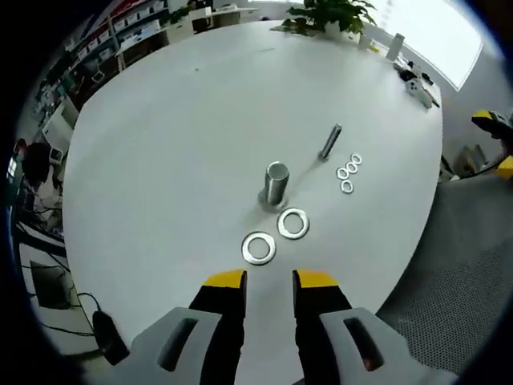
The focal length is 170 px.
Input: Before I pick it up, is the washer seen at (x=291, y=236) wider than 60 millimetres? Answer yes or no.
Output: no
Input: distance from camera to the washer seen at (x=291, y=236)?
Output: 177 millimetres
